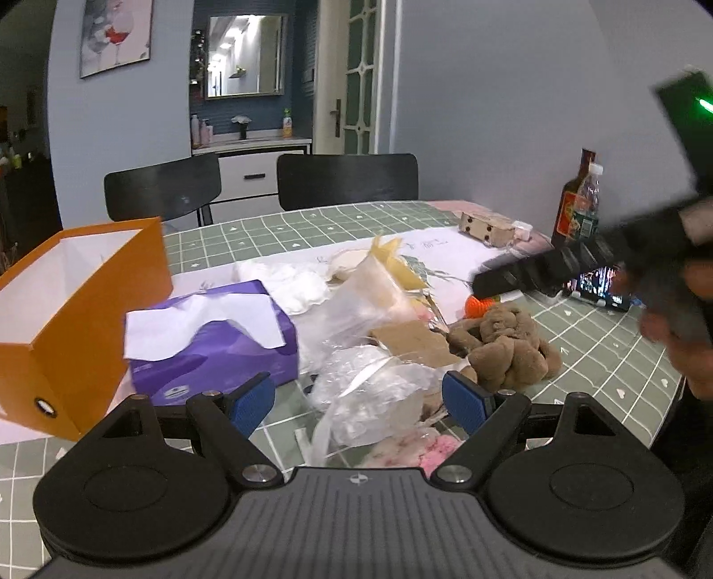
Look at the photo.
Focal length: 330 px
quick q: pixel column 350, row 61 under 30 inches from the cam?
No
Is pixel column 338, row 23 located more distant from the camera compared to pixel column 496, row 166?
Yes
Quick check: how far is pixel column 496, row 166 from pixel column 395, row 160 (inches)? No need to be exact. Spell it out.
Twelve inches
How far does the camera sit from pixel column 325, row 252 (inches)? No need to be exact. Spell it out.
Twenty-three inches
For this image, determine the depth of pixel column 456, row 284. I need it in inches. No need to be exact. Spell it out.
Twenty inches
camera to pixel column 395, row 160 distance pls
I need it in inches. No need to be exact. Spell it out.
Thirty-six inches
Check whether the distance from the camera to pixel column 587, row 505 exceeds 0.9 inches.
Yes
